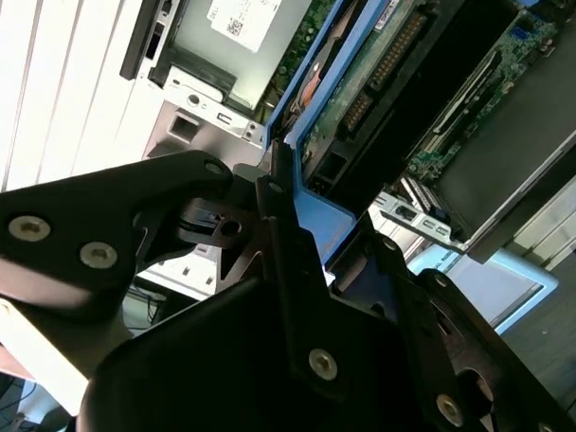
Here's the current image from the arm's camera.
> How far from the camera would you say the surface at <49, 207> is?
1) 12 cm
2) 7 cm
2) 7 cm
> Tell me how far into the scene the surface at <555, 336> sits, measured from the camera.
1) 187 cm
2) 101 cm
1) 187 cm
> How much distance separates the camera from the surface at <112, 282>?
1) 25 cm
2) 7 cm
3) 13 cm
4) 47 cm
2) 7 cm
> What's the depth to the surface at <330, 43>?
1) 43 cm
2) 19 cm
2) 19 cm
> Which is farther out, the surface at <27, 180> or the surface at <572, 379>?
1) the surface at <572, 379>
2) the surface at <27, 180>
1) the surface at <572, 379>
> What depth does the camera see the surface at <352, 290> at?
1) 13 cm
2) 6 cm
1) 13 cm
